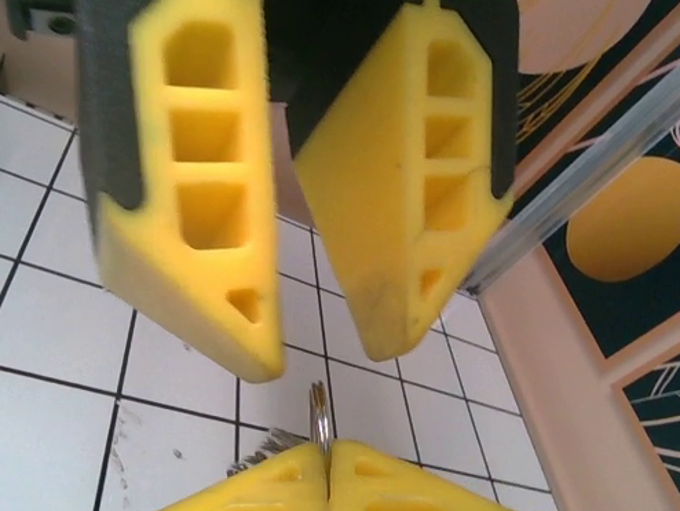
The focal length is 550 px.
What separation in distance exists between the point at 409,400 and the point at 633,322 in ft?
1.00

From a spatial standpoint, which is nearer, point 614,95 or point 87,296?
point 87,296

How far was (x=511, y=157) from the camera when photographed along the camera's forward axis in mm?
106

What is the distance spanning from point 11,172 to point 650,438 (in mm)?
715

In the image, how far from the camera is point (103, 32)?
0.235 feet

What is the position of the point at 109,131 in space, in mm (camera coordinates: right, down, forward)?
(-31, -17, 72)

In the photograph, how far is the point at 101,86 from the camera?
0.07 meters

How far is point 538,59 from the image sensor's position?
681mm

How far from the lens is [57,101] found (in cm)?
62.6

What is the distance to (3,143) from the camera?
1.650 feet

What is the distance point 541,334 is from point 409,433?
31.8 centimetres

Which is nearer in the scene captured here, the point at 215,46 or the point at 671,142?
the point at 215,46

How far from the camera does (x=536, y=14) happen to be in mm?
642

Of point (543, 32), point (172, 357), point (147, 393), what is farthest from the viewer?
point (543, 32)

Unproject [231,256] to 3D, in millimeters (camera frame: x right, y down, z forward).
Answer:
(-16, 0, 81)

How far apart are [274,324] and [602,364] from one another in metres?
0.70

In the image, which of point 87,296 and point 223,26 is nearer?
point 223,26

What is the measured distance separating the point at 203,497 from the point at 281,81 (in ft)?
0.34

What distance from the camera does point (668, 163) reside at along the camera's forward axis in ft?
2.34

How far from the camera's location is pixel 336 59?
0.389 ft

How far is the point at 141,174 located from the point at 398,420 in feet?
1.74

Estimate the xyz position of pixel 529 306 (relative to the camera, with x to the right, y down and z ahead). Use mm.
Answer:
(281, 76, 820)

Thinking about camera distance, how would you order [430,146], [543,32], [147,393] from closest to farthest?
[430,146] → [147,393] → [543,32]
